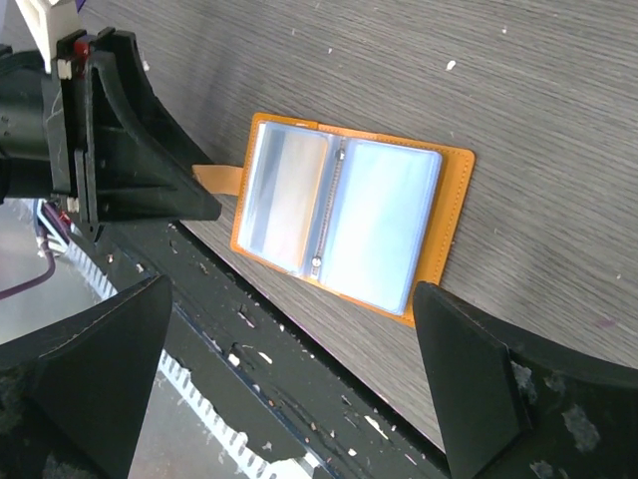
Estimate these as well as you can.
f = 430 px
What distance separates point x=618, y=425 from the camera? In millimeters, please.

57 millimeters.

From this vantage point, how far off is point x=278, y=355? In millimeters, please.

Looks like 315 millimeters.

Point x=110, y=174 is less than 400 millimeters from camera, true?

Yes

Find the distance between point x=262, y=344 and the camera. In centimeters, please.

I'd estimate 32 centimeters.

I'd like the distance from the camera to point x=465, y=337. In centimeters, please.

The depth is 11 centimeters.

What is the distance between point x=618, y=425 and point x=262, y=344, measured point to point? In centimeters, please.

Close to 28 centimeters.

